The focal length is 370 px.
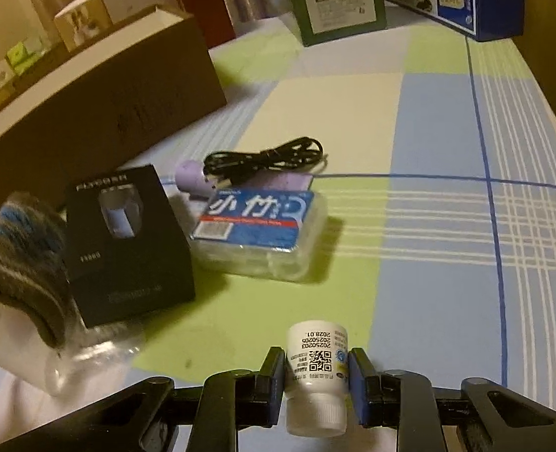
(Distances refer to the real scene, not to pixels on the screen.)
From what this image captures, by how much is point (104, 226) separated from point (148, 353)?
0.293 ft

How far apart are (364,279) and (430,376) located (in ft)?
0.237

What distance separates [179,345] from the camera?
22.4 cm

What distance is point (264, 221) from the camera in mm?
235

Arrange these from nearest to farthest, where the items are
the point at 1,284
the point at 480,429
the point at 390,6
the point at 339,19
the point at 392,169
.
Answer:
the point at 480,429 → the point at 1,284 → the point at 392,169 → the point at 339,19 → the point at 390,6

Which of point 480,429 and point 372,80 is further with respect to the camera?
point 372,80

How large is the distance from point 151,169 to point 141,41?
0.147 meters

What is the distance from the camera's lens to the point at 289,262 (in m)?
0.221

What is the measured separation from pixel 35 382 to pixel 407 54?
50.0 centimetres

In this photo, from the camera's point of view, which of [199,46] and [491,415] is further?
[199,46]

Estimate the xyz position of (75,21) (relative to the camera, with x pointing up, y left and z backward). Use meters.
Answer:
(0.401, 0.394, -0.559)

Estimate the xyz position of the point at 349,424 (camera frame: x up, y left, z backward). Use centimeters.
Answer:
(-9.8, -3.4, -16.3)

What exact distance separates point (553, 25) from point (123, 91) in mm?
689

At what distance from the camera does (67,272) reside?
7.81 inches

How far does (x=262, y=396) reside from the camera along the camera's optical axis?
97 mm

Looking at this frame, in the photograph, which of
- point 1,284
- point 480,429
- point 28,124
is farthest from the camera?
point 28,124

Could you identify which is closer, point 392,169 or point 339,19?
point 392,169

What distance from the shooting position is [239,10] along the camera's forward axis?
137.2cm

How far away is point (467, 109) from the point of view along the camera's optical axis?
1.009 feet

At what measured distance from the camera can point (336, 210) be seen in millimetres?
266

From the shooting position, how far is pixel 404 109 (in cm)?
32.7

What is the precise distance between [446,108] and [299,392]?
0.980ft

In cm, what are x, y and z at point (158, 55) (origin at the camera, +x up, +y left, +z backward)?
(17.9, 12.7, -34.8)
